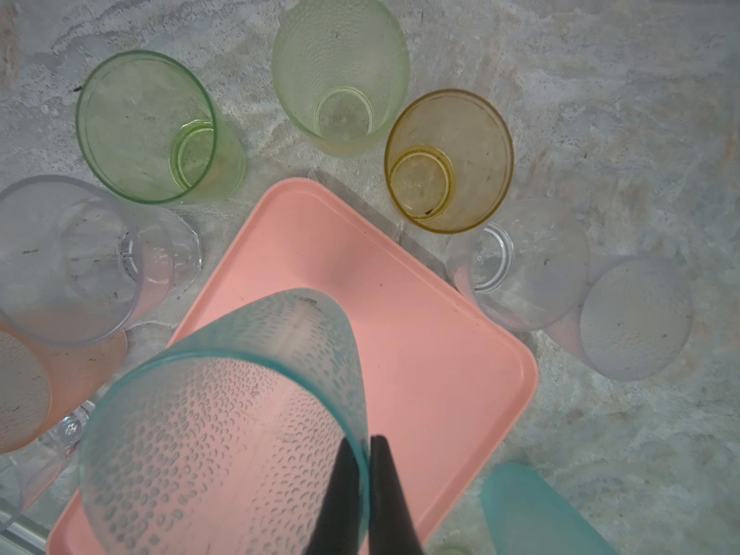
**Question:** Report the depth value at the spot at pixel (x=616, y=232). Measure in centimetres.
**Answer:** 27.0 centimeters

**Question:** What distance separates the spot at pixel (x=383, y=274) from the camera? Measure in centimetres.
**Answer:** 25.6 centimeters

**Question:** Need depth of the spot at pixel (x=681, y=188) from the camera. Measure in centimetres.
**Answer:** 26.8 centimeters

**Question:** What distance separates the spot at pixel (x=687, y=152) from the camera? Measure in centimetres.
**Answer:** 26.5 centimeters

